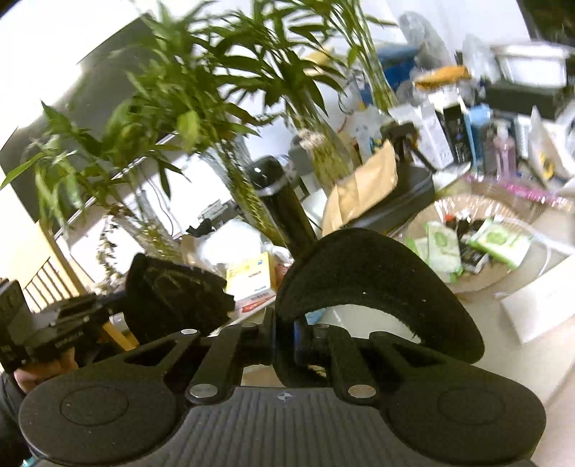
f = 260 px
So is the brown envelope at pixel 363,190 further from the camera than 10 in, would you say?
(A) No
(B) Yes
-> (B) Yes
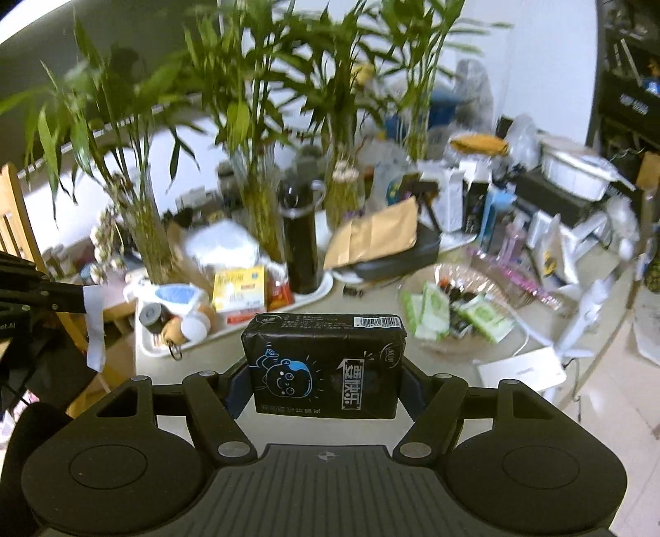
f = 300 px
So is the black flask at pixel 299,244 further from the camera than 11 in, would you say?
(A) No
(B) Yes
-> (B) Yes
